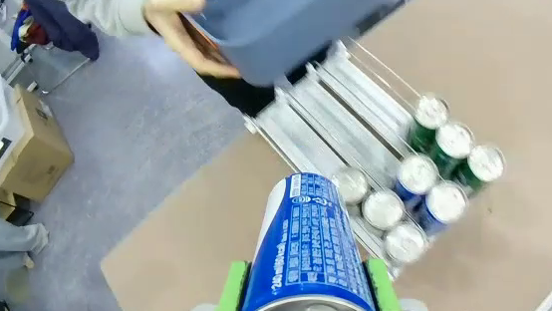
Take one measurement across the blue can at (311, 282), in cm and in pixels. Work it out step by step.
True size ≈ 4.3 cm
Edges: (246, 282), (368, 282)
Size in pixels = 368 - 246 = 122 px
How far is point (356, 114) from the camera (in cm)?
63.8
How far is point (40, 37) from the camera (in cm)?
171.2
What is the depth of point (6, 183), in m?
1.441
